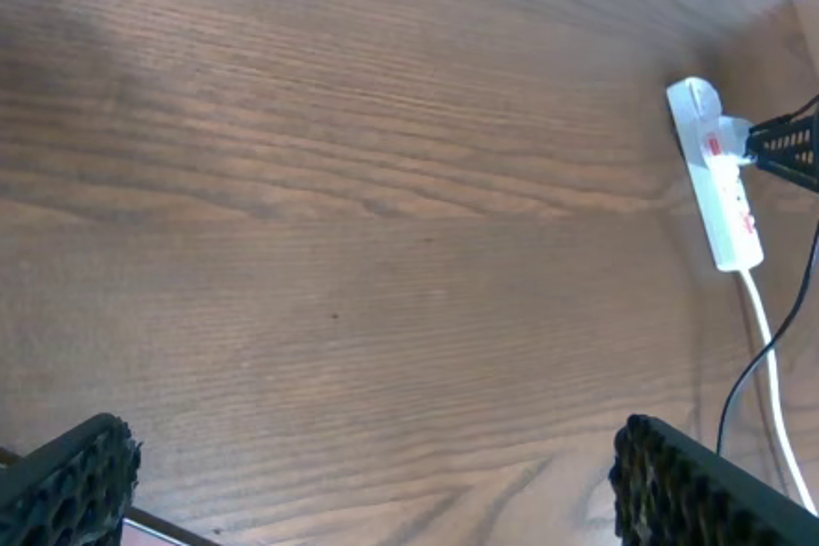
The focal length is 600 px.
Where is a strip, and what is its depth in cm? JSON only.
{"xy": [716, 173], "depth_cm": 61.1}
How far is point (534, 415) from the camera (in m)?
0.430
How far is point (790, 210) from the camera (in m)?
0.740
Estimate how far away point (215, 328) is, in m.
0.324
